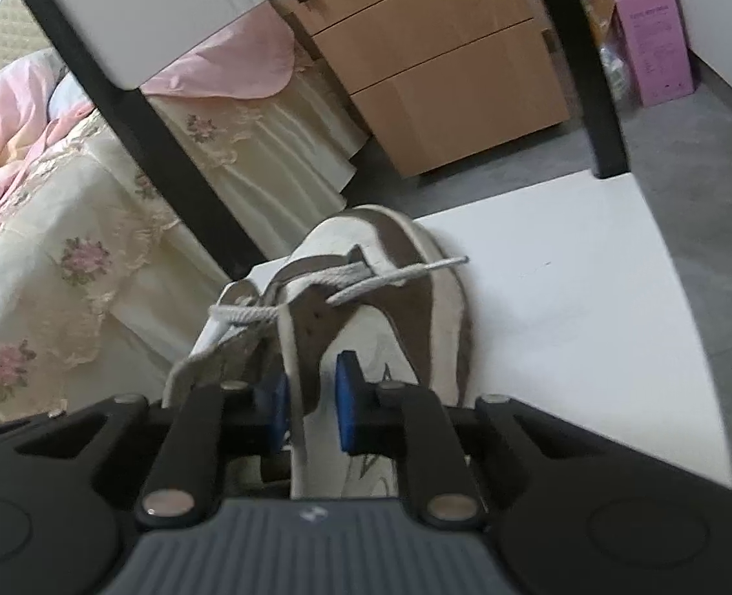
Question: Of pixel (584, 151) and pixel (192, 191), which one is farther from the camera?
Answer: Pixel (584, 151)

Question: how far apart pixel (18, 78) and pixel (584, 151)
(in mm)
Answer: Around 1249 millimetres

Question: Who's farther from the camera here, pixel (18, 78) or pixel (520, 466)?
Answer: Pixel (18, 78)

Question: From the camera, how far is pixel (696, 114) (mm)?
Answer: Around 776 millimetres

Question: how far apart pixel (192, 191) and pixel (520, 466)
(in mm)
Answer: Around 370 millimetres

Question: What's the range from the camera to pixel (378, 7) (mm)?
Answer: Around 761 millimetres

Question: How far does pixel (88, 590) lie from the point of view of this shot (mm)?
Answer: Around 38 millimetres

